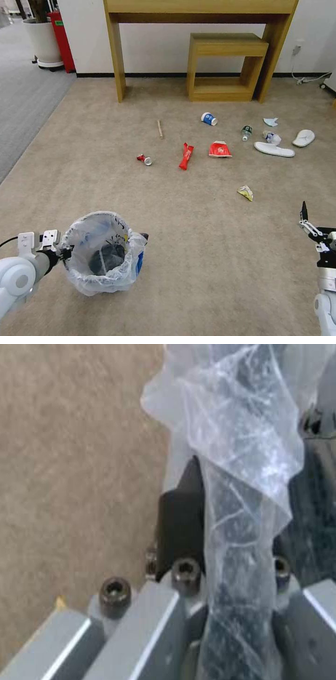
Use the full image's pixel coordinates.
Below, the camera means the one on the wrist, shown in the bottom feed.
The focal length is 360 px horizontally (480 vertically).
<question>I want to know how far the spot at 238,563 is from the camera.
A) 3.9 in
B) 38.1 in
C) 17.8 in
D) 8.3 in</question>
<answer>A</answer>
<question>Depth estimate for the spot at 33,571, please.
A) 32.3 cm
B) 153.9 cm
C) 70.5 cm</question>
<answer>A</answer>
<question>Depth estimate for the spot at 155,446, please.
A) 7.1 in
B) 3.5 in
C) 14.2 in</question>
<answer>C</answer>
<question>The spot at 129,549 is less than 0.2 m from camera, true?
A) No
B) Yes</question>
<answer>A</answer>
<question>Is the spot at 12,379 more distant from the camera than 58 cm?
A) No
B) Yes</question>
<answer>A</answer>
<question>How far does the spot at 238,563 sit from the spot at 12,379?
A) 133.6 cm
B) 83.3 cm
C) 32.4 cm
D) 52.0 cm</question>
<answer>C</answer>
